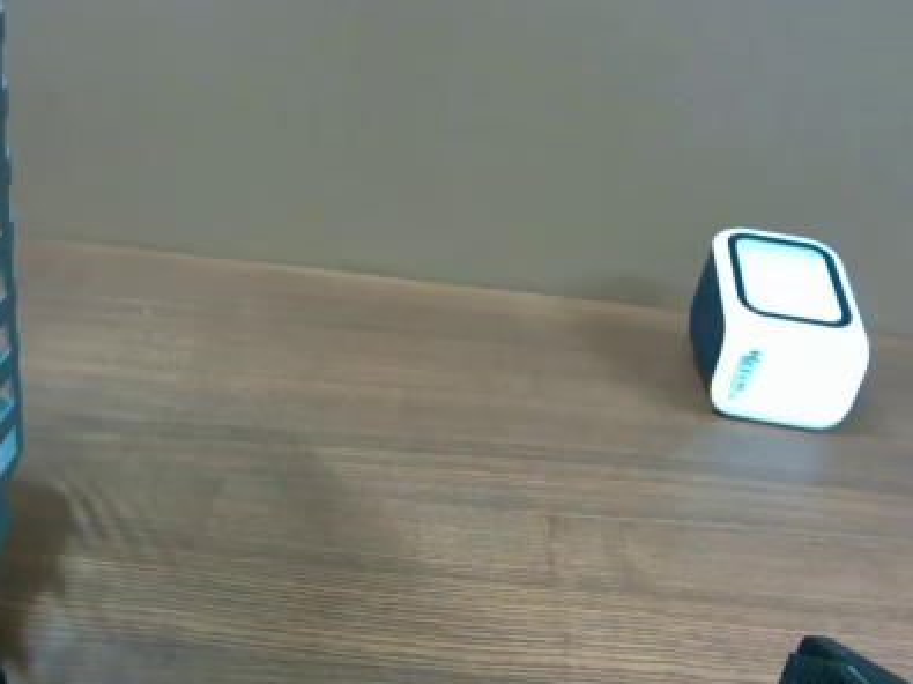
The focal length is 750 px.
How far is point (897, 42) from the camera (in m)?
0.506
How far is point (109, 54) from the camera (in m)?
0.531
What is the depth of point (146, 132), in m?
0.562
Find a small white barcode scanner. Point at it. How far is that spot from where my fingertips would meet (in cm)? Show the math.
Where the fingertips would meet: at (391, 682), depth ≈ 9.5 cm
Small white barcode scanner: at (780, 338), depth ≈ 45.2 cm
Ahead = object depth - fingertip depth = 45.2 - 9.5 = 35.7 cm
Right of the fingertips ≈ 23.1 cm
Down from the fingertips ≈ -8.1 cm
Straight-line distance = sqrt(ahead^2 + right^2 + down^2) = sqrt(35.7^2 + 23.1^2 + (-8.1)^2) = 43.3 cm
